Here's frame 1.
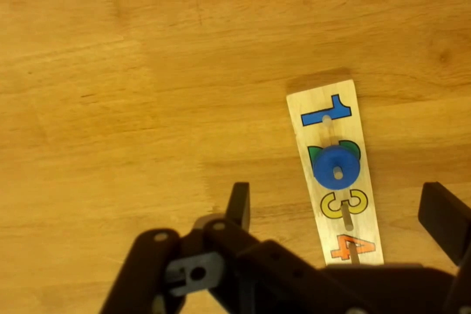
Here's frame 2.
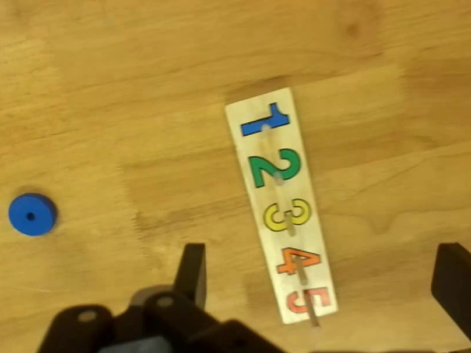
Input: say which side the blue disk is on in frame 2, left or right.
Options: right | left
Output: left
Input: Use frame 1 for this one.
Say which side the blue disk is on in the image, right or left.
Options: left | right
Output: right
